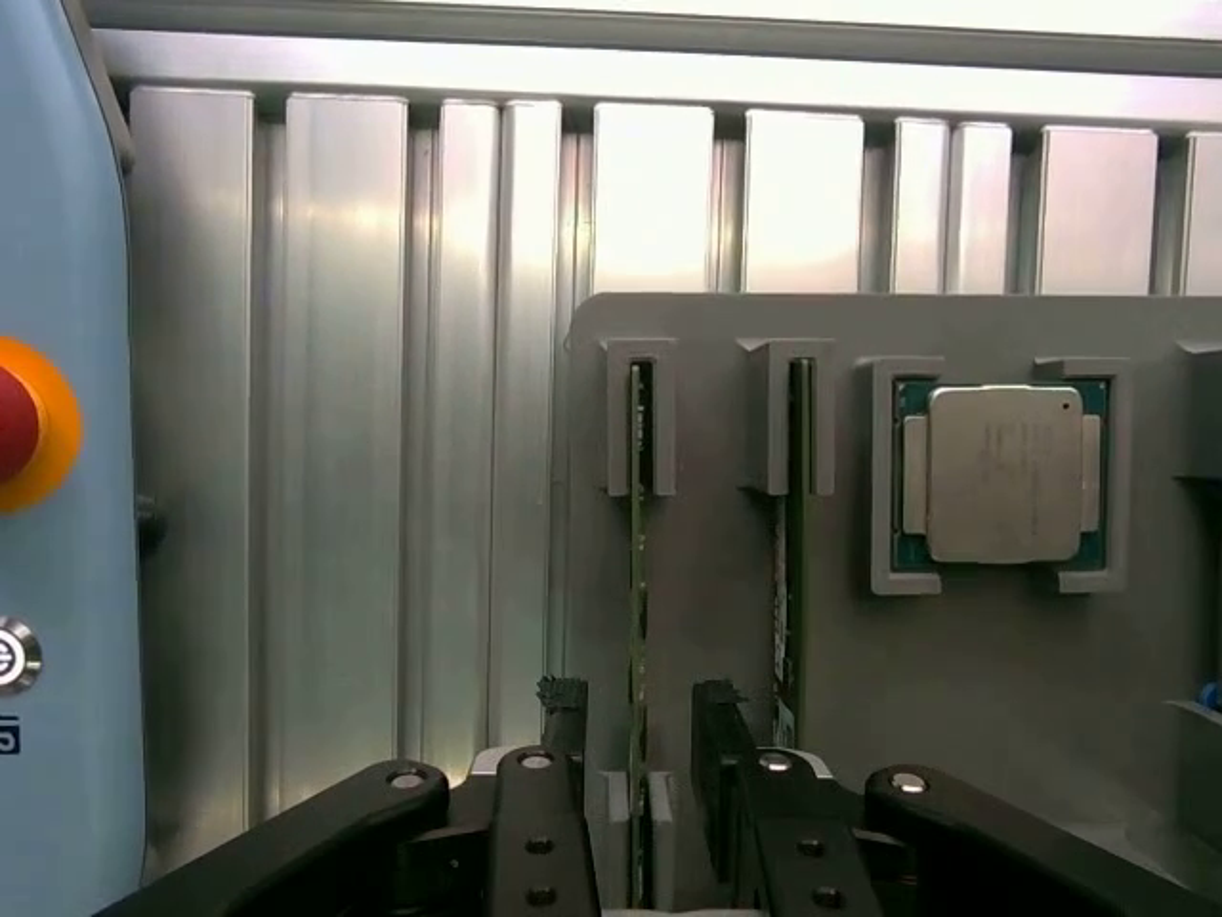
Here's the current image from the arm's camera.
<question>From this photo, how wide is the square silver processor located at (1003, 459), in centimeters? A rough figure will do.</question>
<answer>The real width of the square silver processor located at (1003, 459) is roughly 4 cm.</answer>
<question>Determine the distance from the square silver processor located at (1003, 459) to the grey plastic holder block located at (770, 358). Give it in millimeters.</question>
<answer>Measured in 3D, the distance from the square silver processor located at (1003, 459) to the grey plastic holder block located at (770, 358) is 64 mm.</answer>
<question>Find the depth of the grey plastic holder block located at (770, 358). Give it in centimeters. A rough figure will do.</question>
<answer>Looking through the camera, the grey plastic holder block located at (770, 358) is about 17 cm away.</answer>
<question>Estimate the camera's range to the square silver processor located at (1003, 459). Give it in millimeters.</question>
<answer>The square silver processor located at (1003, 459) is at a depth of 180 mm.</answer>
